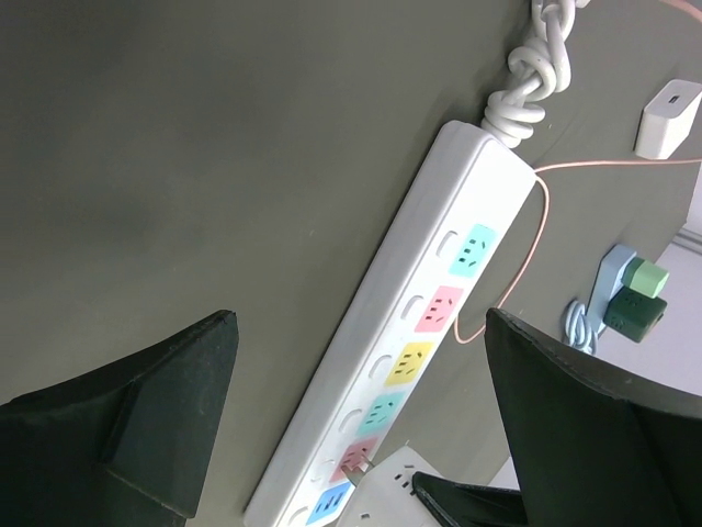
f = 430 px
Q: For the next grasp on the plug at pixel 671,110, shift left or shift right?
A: Right.
